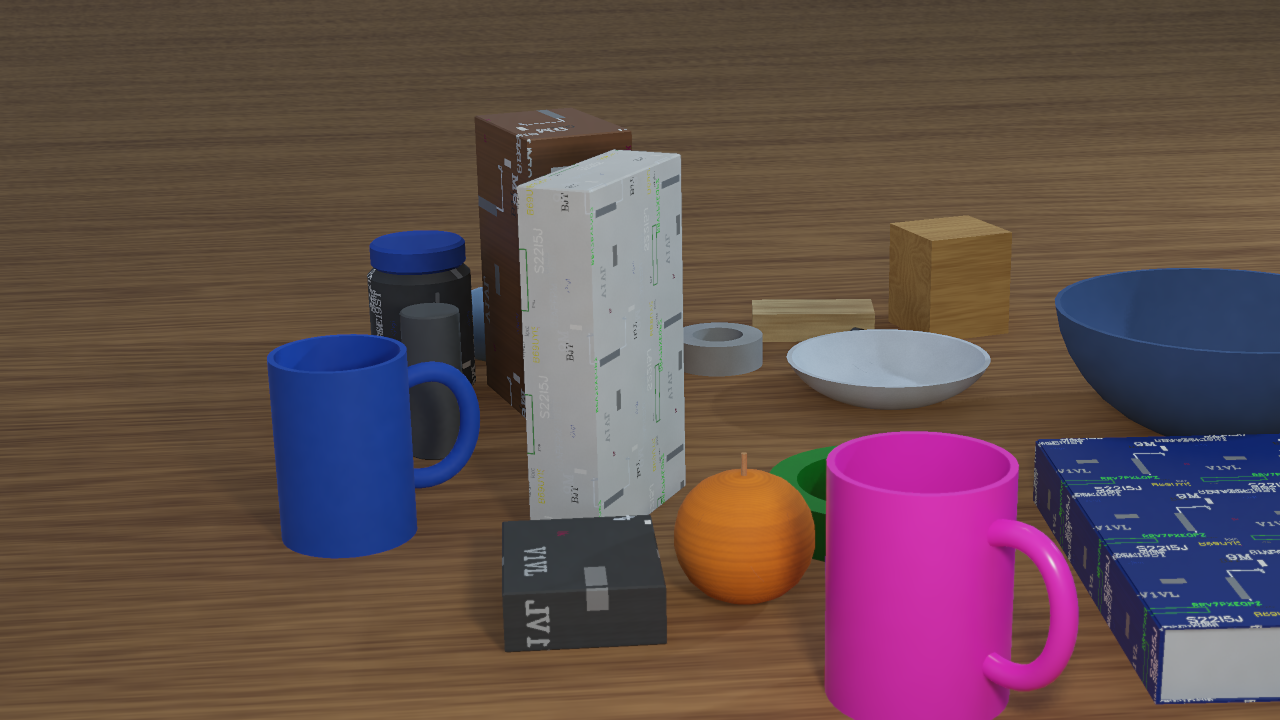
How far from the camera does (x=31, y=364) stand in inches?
46.57

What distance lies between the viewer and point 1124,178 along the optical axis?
1.70 metres

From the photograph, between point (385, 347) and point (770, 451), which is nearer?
point (385, 347)

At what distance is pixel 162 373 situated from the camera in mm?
1157

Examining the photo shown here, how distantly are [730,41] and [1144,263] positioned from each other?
147.7 cm

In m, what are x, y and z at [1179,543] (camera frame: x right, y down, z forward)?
(0.230, 0.078, 0.773)

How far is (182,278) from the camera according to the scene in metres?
1.40

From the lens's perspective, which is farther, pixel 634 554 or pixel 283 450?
pixel 283 450

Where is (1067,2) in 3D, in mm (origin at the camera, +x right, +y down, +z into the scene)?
(760, -635, 3223)

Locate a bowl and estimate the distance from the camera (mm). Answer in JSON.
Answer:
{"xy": [888, 367], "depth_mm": 1116}

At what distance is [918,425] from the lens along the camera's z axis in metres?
1.03

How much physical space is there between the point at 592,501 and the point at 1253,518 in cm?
29.7

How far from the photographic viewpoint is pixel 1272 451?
88.0cm

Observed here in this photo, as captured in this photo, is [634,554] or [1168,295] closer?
[634,554]

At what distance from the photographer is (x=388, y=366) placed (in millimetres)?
848

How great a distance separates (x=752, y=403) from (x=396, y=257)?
226 millimetres

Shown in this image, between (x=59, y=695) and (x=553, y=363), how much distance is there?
260 millimetres

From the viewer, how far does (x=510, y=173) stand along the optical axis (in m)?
1.02
